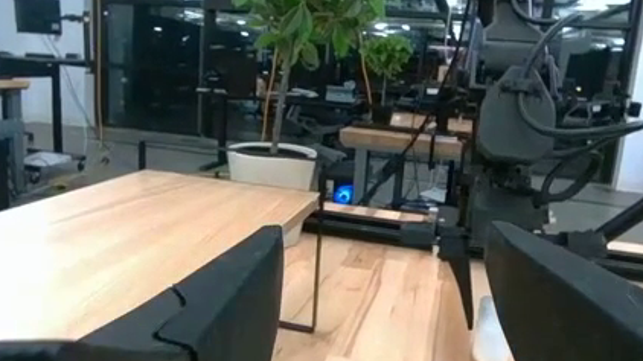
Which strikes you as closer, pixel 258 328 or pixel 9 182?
pixel 258 328

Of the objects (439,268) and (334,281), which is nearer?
(334,281)

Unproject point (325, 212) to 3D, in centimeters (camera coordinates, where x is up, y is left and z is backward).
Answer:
(-5.4, -0.7, -83.8)

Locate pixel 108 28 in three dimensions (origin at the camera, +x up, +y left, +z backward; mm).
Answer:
(1401, 1952, -4532)

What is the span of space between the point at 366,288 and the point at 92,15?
15.444ft

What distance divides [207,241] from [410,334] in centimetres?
27.4

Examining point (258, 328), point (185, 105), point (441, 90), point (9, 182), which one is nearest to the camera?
point (258, 328)

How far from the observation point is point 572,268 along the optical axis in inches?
3.11

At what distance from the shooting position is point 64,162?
3663 mm

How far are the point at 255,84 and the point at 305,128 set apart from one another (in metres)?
0.92

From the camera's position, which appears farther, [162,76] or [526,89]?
[162,76]

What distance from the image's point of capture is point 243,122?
420.3 centimetres

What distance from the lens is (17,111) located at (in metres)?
3.52

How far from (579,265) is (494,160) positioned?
1.207 ft

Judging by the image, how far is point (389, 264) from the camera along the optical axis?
2.286 ft

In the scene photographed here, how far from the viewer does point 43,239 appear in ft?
1.05

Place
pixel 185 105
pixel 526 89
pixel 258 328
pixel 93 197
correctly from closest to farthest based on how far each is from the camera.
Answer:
1. pixel 258 328
2. pixel 526 89
3. pixel 93 197
4. pixel 185 105

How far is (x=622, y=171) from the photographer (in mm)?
3709

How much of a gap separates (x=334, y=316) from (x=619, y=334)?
502 millimetres

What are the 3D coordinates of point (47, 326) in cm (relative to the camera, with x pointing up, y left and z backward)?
(-6.4, 12.1, -22.3)

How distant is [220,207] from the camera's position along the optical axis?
0.41 metres

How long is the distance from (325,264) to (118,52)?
14.728 feet

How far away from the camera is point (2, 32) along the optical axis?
13.263 ft
